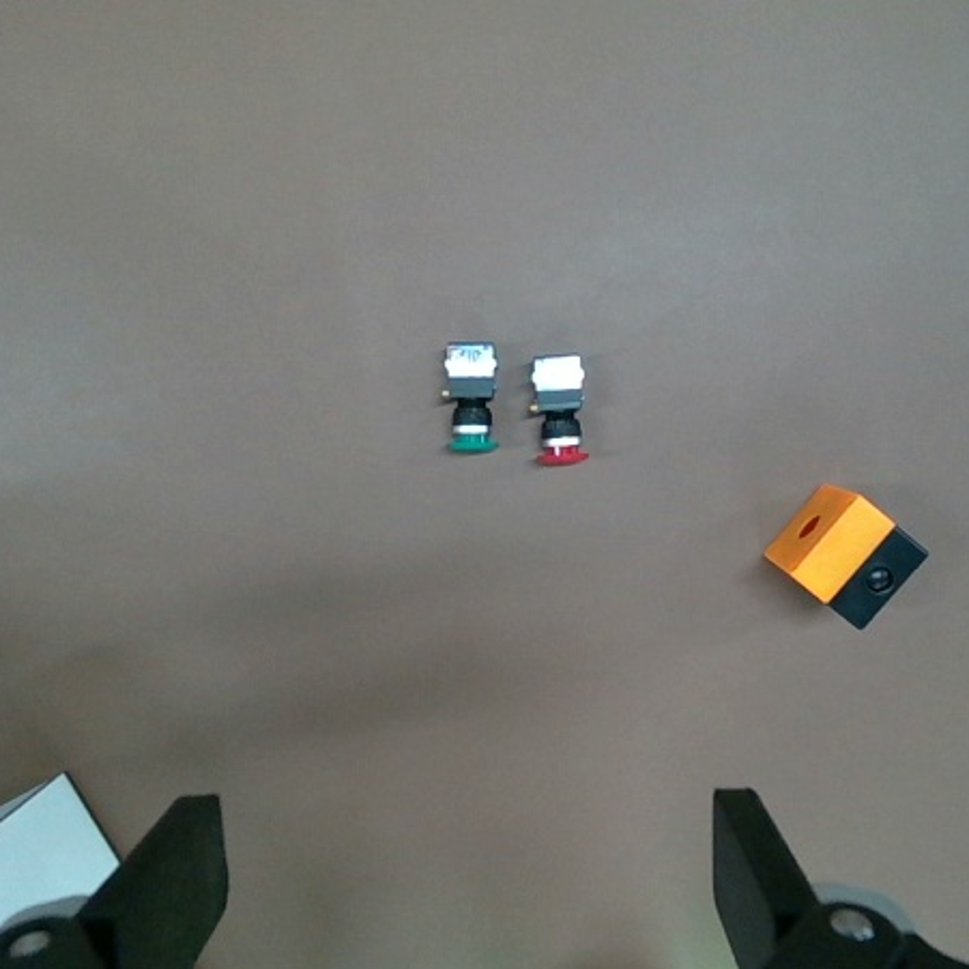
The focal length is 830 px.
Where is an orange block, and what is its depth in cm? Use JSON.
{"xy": [836, 527], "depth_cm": 56.0}
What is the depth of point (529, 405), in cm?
62.8
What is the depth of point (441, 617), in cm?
65.2
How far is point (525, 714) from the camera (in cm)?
66.2
